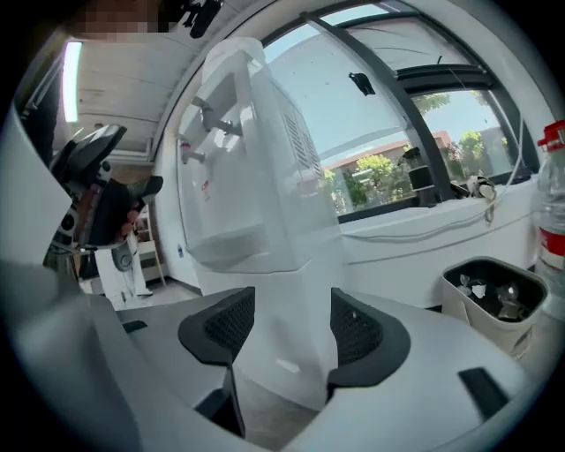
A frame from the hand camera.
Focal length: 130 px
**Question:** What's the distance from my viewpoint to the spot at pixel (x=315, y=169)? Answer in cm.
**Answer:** Close to 30.3 centimetres.

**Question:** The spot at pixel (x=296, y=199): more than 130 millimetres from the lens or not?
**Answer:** Yes

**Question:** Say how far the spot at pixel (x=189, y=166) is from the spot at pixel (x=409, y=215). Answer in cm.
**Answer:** ~64.6 centimetres

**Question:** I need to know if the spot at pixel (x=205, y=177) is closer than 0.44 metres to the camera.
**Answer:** Yes

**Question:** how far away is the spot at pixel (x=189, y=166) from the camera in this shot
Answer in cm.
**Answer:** Depth: 28.4 centimetres.

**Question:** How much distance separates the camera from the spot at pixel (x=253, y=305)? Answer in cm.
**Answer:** 9.1 centimetres or so.

